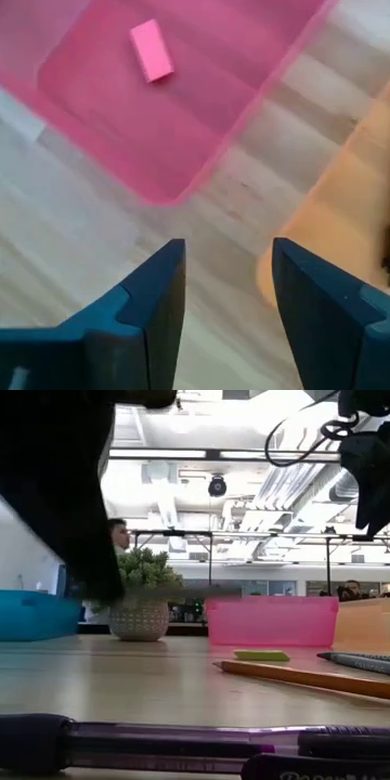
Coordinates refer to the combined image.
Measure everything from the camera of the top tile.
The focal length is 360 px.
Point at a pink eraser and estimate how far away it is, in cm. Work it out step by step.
Position in the image: (153, 49)
Edge pixels: (137, 55), (164, 45)
Apparent size = sqrt((164 - 137)^2 + (55 - 45)^2) = 29 px
Real size: about 2.3 cm
Distance = focal length * real size / apparent size = 360 * 2.3 / 29 = 28.6 cm
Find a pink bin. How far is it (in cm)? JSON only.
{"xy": [203, 93], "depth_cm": 28.4}
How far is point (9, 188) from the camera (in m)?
0.296
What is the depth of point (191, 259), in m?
0.273
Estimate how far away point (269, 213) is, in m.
0.270
